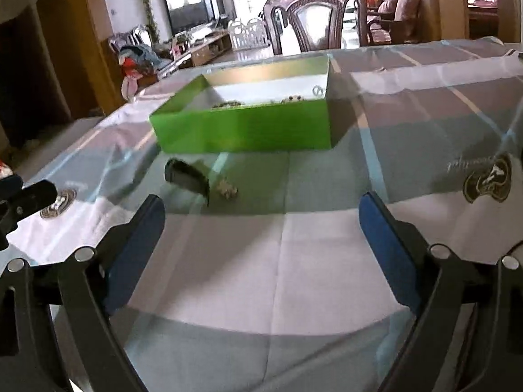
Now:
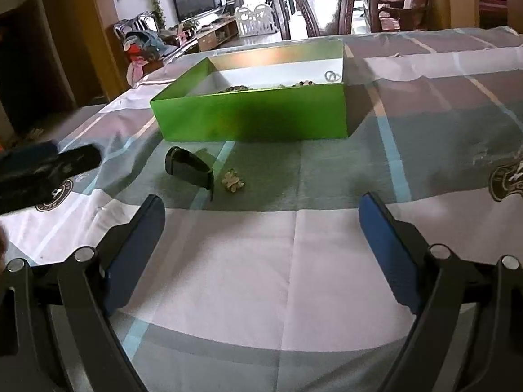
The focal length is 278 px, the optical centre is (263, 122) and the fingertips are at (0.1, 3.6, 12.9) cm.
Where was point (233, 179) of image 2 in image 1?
[227, 186]
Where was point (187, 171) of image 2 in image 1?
[185, 180]
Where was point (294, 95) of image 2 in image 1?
[284, 110]
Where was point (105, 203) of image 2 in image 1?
[108, 210]
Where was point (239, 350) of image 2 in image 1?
[233, 335]
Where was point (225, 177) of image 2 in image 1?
[220, 184]
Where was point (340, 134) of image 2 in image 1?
[324, 145]
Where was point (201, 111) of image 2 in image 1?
[197, 125]
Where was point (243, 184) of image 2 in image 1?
[236, 190]
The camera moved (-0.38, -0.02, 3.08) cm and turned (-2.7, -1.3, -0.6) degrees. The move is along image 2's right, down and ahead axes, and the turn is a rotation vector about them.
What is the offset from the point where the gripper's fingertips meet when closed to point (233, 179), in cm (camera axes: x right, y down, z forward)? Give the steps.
Same point in image 1: (227, 186)
Lens distortion: small
Corrected for the turn = (227, 186) rotated by (2.7, 1.3, 0.6) degrees = (233, 172)
Shift in y = 172 − 179 = -7 px, too small to triangulate
Depth ≈ 28.7 cm
Right of the camera ≈ -3.2 cm
Down from the camera ≈ 6.0 cm
From the fingertips = (right, down, depth) − fingertips = (-3.2, 6.0, 28.7) − (0.1, 3.6, 12.9) = (-3.3, 2.4, 15.8) cm
Would closing now pinch that exact spot? no
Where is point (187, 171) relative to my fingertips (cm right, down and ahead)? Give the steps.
Same point in image 1: (185, 180)
Lens distortion: small
Corrected for the turn = (185, 180) rotated by (2.7, 1.3, 0.6) degrees = (192, 165)
Shift in y = 165 − 171 = -6 px, too small to triangulate
Depth ≈ 30.8 cm
Right of the camera ≈ -8.9 cm
Down from the camera ≈ 5.7 cm
From the fingertips = (right, down, depth) − fingertips = (-8.9, 5.7, 30.8) − (0.1, 3.6, 12.9) = (-9.0, 2.1, 17.9) cm
Would closing now pinch that exact spot? no
